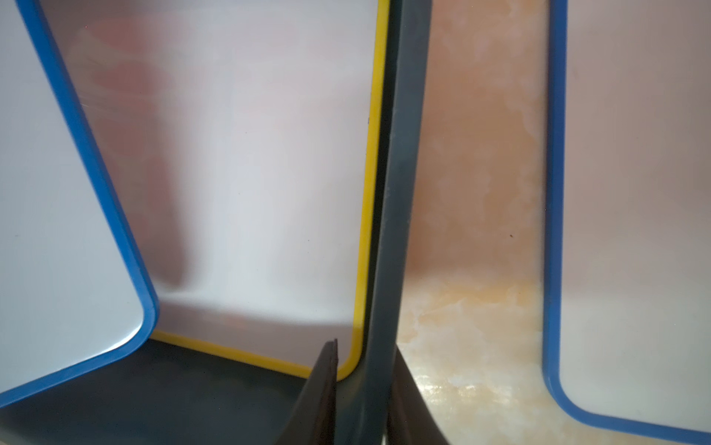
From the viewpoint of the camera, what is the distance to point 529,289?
127 mm

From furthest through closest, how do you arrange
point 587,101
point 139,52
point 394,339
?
point 139,52, point 587,101, point 394,339

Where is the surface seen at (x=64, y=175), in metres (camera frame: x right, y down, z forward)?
(-0.156, -0.022, 0.133)

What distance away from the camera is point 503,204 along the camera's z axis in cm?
12.8

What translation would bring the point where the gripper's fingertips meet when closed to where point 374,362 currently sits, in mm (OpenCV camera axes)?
(5, -11, -22)

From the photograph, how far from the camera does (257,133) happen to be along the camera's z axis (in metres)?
0.128

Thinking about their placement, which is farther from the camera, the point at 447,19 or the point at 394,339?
the point at 447,19

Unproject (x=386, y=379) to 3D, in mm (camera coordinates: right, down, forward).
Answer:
(9, 44, 73)

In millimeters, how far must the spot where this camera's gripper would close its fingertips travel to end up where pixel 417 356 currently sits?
60

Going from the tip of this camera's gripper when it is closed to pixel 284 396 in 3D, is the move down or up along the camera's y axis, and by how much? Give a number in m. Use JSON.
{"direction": "down", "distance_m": 0.036}

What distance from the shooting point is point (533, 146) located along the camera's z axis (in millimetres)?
125

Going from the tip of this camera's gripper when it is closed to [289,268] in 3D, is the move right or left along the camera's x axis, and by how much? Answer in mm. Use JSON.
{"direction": "left", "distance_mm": 35}

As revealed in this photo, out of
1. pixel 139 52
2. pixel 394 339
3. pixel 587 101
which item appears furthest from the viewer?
pixel 139 52

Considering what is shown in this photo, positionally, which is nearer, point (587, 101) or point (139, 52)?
point (587, 101)

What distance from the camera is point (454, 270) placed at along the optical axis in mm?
135

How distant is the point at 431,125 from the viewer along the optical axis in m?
0.134

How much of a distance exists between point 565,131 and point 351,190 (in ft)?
0.353

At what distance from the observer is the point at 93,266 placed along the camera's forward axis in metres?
0.134

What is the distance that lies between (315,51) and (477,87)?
8.5 centimetres

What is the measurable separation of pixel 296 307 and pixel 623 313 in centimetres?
15.8

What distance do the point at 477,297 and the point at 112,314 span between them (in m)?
0.194

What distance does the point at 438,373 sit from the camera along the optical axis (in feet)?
0.451

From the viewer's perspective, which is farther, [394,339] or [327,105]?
[327,105]

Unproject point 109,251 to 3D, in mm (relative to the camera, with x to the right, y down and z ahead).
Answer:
(-131, 17, 133)

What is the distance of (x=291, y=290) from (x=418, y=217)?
0.077 metres

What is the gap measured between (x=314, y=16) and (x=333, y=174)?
7.4 centimetres

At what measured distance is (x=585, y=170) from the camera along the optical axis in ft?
0.392
